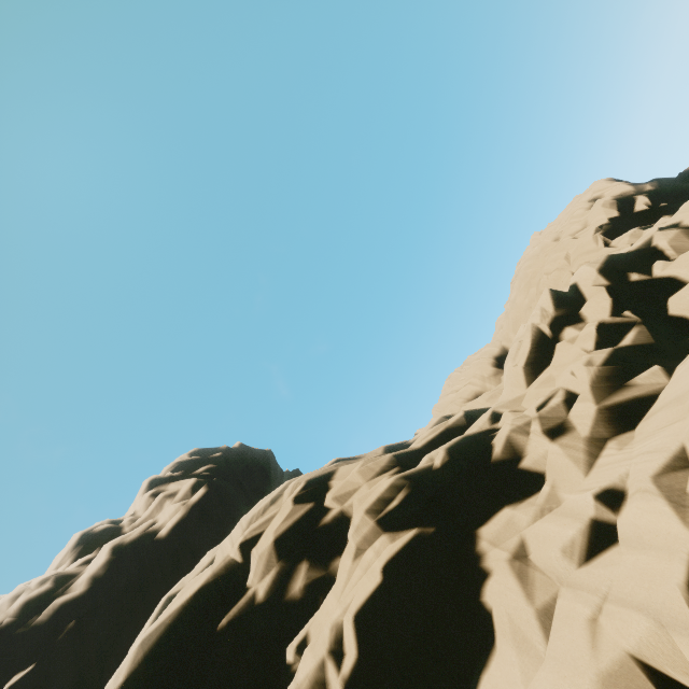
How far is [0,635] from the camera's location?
23.0m

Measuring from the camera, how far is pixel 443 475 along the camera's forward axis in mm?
10859

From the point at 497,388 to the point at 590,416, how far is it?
14655 mm

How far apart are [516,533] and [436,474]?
109 inches

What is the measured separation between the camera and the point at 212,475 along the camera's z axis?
3759 centimetres

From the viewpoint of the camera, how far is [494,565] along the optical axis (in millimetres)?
8148

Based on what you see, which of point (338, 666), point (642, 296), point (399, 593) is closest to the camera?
point (338, 666)

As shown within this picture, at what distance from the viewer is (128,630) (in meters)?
22.5

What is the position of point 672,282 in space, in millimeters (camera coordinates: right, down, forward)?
(11872, -2242, 12477)

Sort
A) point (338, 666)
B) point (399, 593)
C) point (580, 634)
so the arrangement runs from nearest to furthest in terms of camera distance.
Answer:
point (580, 634)
point (338, 666)
point (399, 593)

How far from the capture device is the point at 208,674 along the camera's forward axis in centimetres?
979

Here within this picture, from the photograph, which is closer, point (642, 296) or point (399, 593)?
point (399, 593)

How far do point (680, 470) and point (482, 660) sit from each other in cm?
567

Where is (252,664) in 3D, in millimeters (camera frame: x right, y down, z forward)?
(-2628, 9144, 9836)

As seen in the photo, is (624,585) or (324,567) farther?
(324,567)

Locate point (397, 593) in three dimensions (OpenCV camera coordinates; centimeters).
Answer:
(134, 628, 869)

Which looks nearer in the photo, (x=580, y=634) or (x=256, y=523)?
(x=580, y=634)

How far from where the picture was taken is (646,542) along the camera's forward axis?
6629 mm

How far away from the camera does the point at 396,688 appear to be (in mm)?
7516

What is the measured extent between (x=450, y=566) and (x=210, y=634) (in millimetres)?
7888

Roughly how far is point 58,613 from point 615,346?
35699 mm

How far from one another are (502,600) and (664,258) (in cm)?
1368

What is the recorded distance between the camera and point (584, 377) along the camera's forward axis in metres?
10.7
